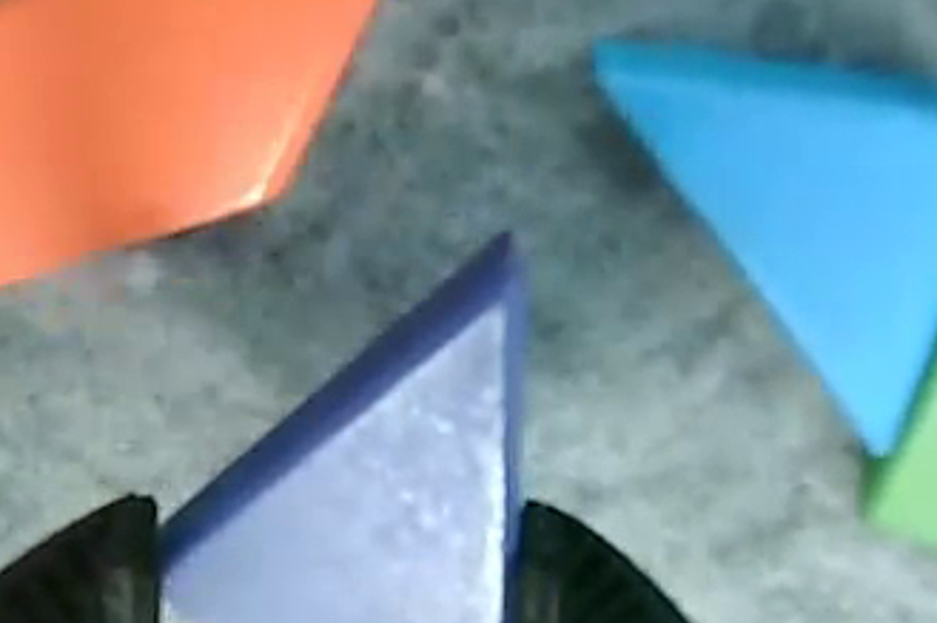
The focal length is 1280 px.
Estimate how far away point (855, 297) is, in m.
0.11
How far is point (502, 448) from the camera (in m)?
0.11
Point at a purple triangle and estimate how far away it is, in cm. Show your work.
Pixel: (374, 533)
Endpoints: (162, 558), (521, 539)
Apparent size = √((521 − 162)² + (558 − 539)²) = 360 px
Physical size ≈ 3.2 cm
Distance from the camera = focal length × physical size ÷ apparent size = 1280 × 3.2 ÷ 360 = 11.4 cm
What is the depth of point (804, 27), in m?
0.11
